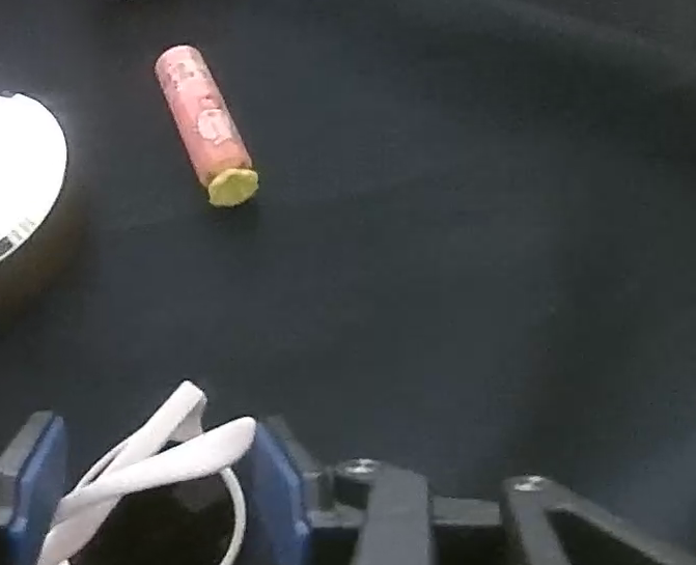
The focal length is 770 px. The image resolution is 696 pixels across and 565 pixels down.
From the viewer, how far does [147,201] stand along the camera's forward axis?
0.758ft

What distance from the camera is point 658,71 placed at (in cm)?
24.1

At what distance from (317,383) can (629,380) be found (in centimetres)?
8.6

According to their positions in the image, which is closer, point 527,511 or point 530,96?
point 527,511

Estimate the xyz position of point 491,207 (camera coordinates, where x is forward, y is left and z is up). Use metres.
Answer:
(0.230, -0.044, 0.022)

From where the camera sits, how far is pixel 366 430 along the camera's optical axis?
195 millimetres

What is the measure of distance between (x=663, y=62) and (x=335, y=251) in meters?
0.132

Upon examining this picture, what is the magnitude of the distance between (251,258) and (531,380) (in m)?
0.086

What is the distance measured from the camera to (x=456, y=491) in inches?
7.35

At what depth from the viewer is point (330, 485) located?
103 mm

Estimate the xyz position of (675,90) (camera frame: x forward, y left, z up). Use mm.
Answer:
(238, -113, 61)

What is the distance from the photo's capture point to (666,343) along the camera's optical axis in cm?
20.7

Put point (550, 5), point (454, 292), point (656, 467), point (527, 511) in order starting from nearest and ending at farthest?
point (527, 511) → point (656, 467) → point (454, 292) → point (550, 5)

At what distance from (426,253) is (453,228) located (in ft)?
0.039

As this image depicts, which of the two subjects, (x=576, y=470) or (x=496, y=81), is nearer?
(x=576, y=470)

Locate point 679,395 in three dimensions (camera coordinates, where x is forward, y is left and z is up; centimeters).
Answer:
(19.9, -9.3, -3.1)

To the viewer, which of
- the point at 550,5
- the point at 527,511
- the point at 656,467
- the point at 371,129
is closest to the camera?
the point at 527,511

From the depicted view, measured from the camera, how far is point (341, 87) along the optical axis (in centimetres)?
25.3

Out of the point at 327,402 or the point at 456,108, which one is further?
the point at 456,108

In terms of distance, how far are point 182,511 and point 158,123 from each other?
0.129 m

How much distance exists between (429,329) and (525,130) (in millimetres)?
77

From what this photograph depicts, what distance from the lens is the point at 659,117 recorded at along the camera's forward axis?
23.8cm

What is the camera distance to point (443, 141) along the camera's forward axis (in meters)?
0.242
